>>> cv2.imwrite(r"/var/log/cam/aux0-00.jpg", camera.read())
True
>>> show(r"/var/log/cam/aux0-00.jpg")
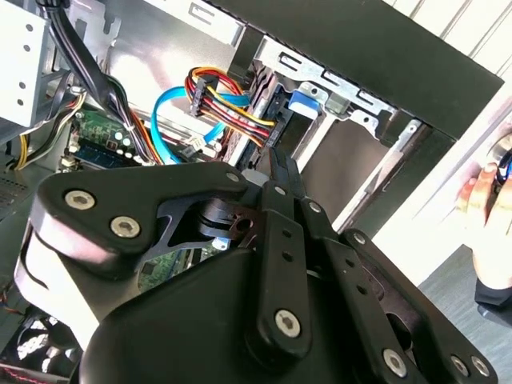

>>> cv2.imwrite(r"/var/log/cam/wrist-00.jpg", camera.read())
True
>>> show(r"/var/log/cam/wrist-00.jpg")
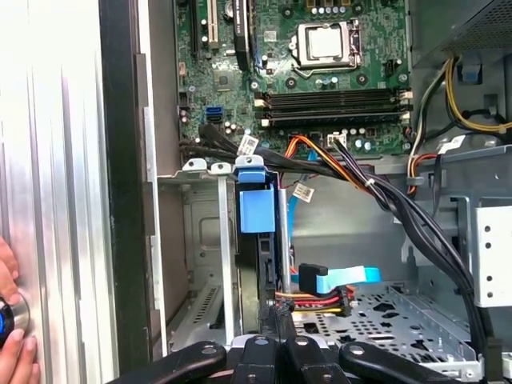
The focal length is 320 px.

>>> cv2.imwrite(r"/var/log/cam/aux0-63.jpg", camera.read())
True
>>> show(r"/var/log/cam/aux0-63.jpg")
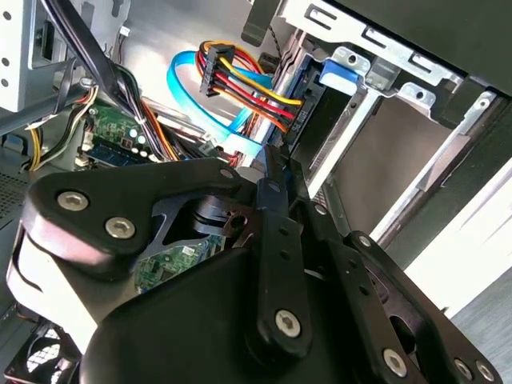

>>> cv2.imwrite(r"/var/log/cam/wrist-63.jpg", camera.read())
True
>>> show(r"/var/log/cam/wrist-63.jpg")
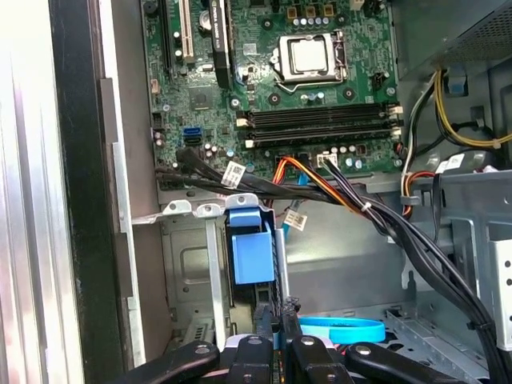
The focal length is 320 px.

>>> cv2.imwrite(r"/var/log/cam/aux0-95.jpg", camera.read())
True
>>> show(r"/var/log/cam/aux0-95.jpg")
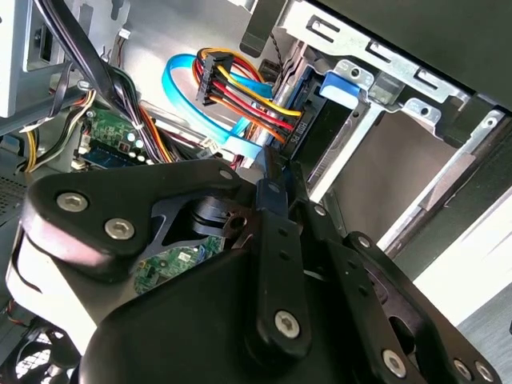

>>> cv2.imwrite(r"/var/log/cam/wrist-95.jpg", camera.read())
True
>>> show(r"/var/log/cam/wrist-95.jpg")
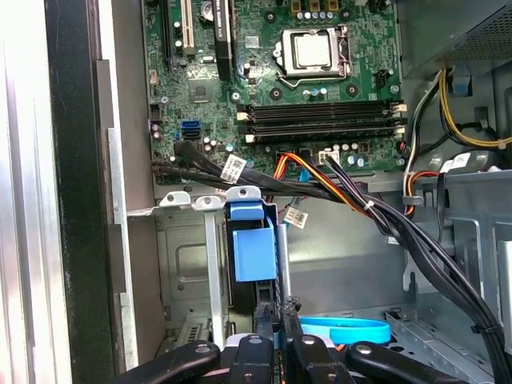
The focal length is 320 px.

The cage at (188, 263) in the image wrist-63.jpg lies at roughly 319mm from the camera.
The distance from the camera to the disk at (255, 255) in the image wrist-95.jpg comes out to 160mm.
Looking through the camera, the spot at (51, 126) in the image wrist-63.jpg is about 313mm away.
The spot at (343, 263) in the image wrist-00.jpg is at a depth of 353mm.
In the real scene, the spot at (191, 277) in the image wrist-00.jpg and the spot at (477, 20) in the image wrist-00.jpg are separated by 352mm, point to point.
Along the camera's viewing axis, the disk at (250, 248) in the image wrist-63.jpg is 169mm out.
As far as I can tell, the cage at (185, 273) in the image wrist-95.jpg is 309mm from the camera.
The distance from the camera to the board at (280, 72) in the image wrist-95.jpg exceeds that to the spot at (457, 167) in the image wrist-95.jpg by 63mm.
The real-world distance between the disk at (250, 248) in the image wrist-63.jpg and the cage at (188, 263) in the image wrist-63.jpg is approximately 168mm.
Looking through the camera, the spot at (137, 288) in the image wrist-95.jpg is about 225mm away.
